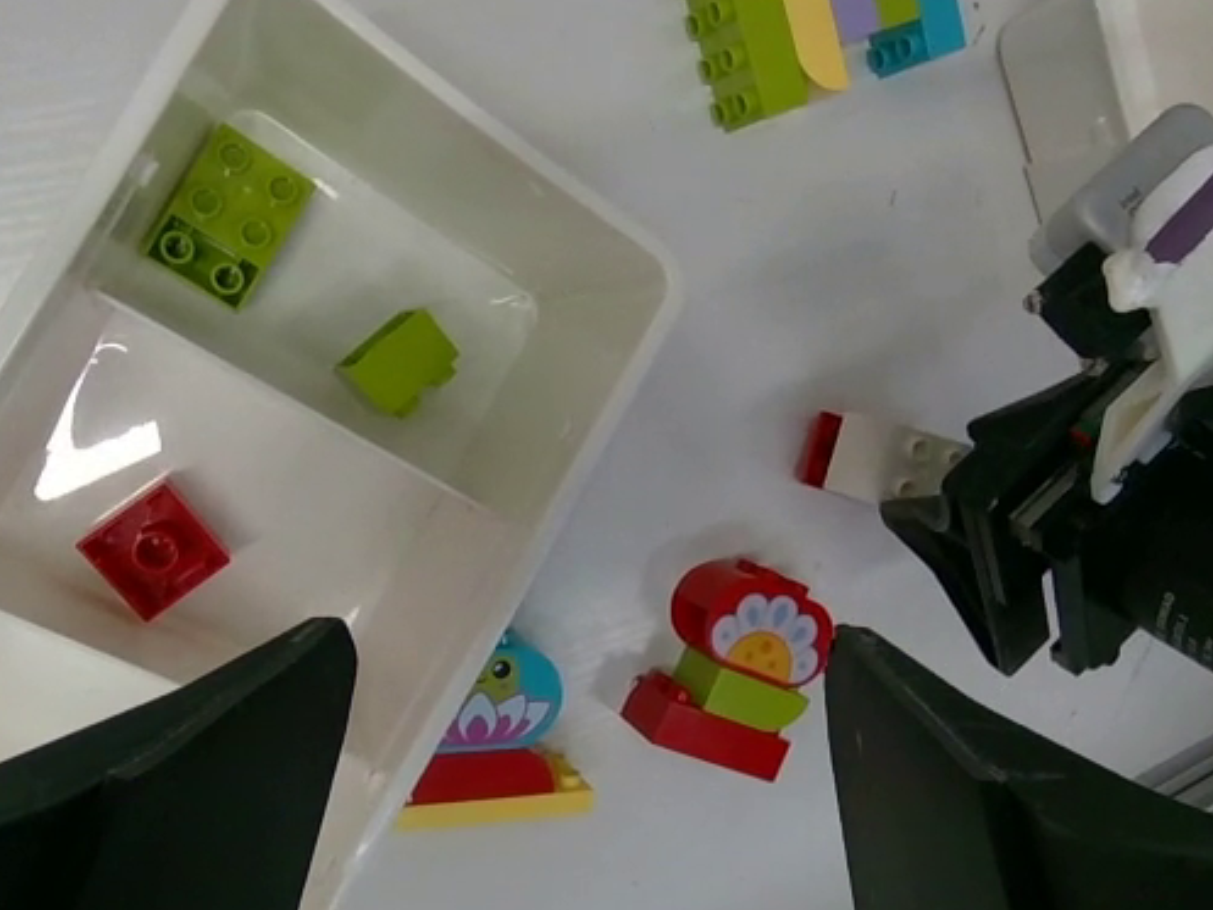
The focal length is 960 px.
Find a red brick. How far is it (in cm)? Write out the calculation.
Pixel: (154, 547)
Endpoints: (111, 586), (198, 515)
Size in the image = sqrt((198 - 111)**2 + (586 - 515)**2) = 112 px
True size ~ 3.3 cm
Depth = focal length * true size / size in the image = 960 * 3.3 / 112 = 28.3 cm
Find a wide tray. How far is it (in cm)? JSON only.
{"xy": [626, 262], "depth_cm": 28.2}
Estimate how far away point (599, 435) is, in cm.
27.4
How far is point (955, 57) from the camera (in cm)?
40.5
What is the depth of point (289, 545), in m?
0.336
